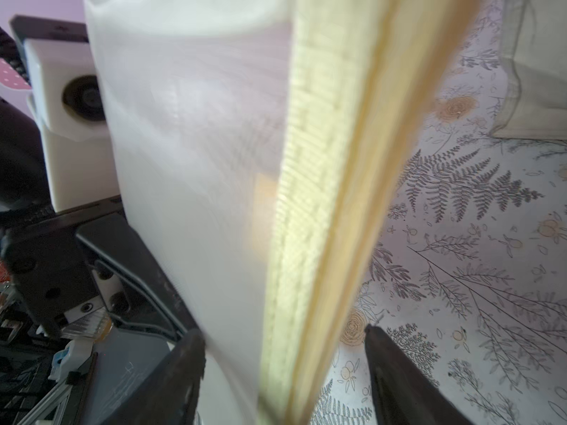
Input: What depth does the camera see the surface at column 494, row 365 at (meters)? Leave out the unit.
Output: 0.196
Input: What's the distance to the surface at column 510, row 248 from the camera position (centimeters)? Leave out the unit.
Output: 22.6
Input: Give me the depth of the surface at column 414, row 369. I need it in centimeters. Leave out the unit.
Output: 7.2
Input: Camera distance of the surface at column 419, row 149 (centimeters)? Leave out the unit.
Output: 34.2
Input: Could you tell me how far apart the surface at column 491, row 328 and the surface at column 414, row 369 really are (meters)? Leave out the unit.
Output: 0.202
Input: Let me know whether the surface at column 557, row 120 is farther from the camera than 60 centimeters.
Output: no
